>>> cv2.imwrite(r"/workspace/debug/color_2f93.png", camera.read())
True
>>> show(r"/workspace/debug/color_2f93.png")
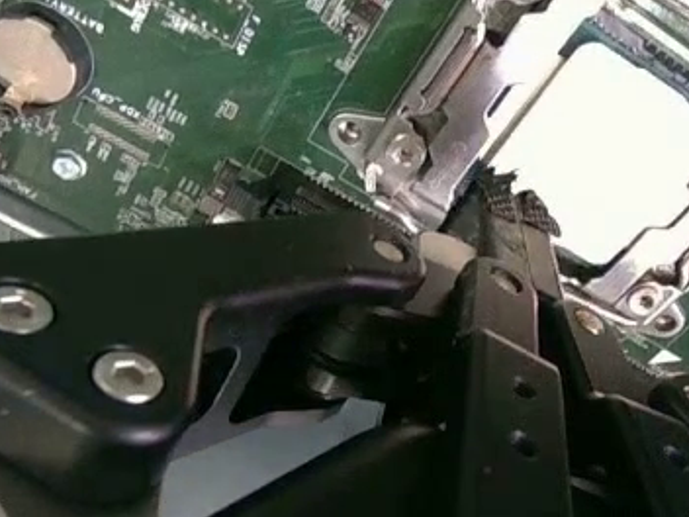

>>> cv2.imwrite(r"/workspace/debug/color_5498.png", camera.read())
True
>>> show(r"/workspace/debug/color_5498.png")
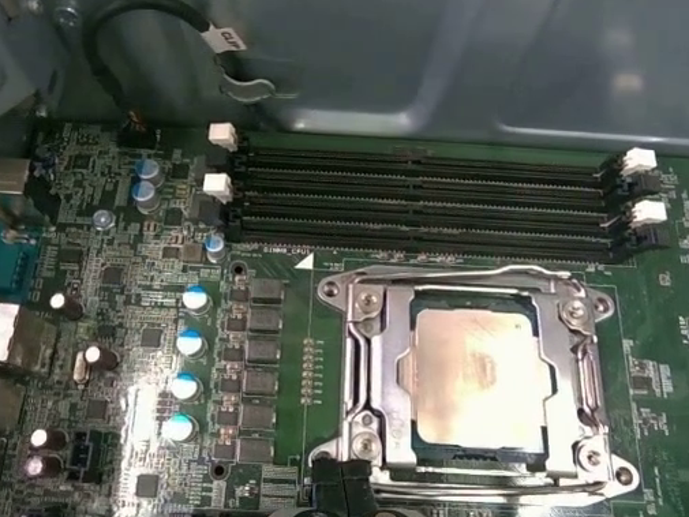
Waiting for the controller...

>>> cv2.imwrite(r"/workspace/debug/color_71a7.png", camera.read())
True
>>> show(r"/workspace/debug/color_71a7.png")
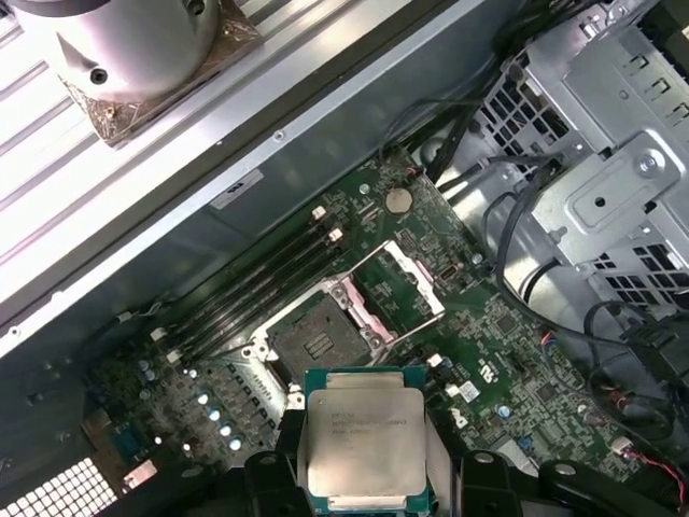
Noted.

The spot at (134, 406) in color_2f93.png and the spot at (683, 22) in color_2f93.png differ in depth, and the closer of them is the spot at (134, 406) in color_2f93.png.
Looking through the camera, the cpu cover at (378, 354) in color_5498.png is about 7 inches away.
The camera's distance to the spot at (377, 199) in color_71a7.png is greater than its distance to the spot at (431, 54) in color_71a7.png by 4 inches.
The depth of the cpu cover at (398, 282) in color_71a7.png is 13 inches.
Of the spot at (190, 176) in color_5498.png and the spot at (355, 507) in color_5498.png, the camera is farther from the spot at (190, 176) in color_5498.png.
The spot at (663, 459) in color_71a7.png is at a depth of 12 inches.
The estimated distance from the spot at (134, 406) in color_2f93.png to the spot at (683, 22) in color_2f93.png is 5 inches.
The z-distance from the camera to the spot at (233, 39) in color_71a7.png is 14 inches.
